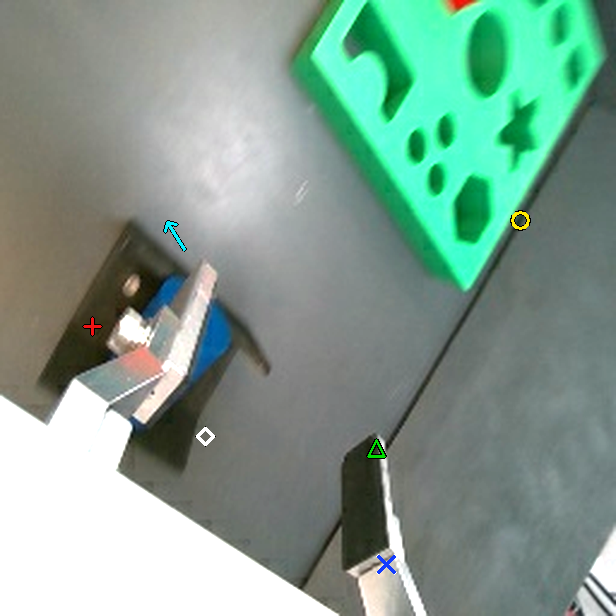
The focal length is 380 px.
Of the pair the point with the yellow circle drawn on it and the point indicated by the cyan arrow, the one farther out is the point with the yellow circle drawn on it.
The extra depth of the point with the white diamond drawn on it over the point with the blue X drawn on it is 0.215 m.
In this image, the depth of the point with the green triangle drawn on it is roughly 0.164 m.
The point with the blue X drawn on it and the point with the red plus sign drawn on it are 0.257 m apart.
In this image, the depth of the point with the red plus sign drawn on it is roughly 0.292 m.
